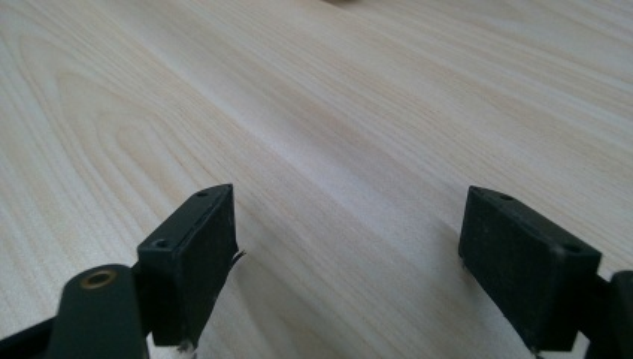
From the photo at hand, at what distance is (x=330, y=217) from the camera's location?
114mm

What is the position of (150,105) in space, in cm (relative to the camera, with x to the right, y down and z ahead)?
(-7.3, -3.2, 14.2)

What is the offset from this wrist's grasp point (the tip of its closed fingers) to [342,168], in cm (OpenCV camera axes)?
(0.1, -1.1, 1.0)

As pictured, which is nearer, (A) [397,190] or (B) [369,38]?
(A) [397,190]

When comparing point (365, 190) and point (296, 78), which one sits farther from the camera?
point (296, 78)

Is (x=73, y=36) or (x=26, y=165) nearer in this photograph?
(x=26, y=165)

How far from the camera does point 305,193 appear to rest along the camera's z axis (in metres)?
0.119

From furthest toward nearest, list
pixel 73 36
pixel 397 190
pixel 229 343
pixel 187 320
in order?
pixel 73 36 > pixel 397 190 > pixel 229 343 > pixel 187 320

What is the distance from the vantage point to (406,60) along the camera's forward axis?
14.9 cm

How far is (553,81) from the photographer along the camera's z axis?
139mm

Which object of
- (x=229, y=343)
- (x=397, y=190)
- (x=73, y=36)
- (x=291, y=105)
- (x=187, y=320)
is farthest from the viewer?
(x=73, y=36)

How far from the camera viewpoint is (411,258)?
10.6 cm

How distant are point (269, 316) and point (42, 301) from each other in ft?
0.241

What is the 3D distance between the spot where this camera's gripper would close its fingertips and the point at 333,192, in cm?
0.7

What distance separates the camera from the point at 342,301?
0.329 feet

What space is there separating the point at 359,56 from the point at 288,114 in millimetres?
46

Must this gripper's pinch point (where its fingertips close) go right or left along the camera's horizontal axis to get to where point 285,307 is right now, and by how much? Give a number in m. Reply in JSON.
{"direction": "left", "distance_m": 0.018}

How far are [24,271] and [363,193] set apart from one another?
0.119m

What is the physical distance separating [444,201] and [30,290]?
0.142m

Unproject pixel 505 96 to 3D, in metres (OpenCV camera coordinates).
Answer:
(0.080, -0.035, 0.136)

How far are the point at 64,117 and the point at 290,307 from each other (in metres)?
0.128

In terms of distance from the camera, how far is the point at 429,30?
15.8cm

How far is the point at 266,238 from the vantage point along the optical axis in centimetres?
11.1

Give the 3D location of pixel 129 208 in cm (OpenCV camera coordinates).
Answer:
(-6.8, 1.1, 11.8)

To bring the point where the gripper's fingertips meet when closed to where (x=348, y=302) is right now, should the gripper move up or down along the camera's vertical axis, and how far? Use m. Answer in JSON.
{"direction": "down", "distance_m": 0.032}

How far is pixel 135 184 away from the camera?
123 mm

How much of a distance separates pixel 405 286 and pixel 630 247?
7.4 centimetres
